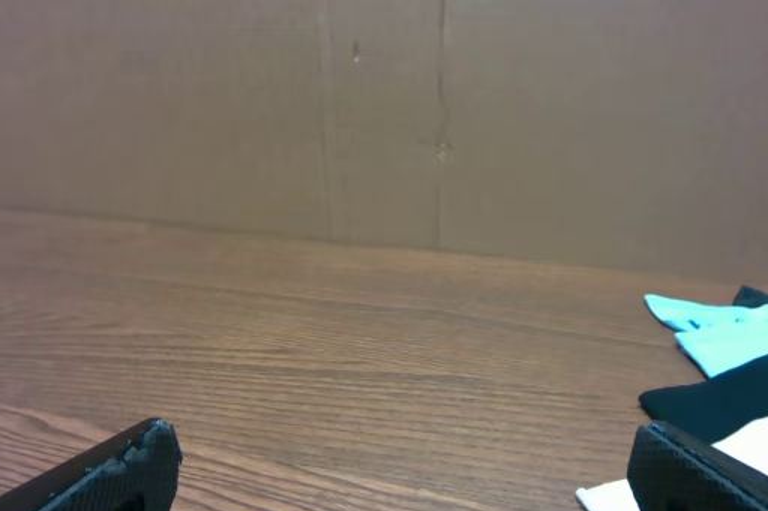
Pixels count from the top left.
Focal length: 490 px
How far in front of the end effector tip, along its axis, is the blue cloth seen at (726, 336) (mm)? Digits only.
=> 299
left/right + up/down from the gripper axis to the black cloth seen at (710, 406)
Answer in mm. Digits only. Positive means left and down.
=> (-226, 172)
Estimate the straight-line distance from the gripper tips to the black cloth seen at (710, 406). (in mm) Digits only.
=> 355
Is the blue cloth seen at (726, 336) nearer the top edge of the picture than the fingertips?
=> yes
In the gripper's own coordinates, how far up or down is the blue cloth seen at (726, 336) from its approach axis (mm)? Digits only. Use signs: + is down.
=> 165
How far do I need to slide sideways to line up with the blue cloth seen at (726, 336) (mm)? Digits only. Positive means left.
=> -288
